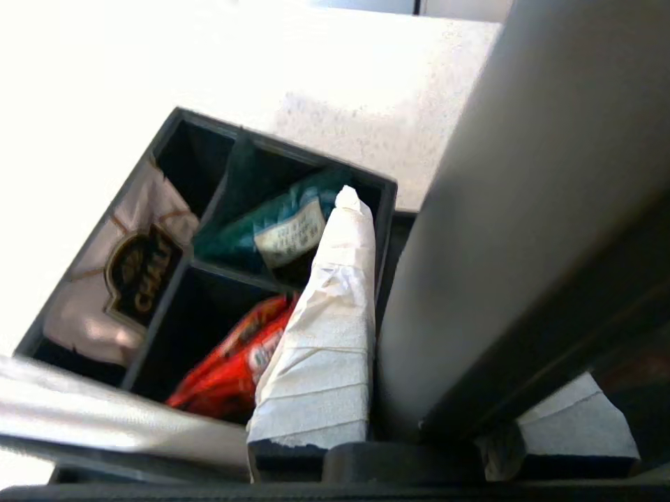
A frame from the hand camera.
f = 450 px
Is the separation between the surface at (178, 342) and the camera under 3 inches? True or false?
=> false
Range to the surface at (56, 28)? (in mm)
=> 378 millimeters
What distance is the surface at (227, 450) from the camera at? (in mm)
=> 167 millimeters
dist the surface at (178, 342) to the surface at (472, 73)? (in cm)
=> 30.8 centimeters
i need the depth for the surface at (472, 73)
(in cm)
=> 36.2 centimeters
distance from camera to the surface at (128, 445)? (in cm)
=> 15.3 centimeters
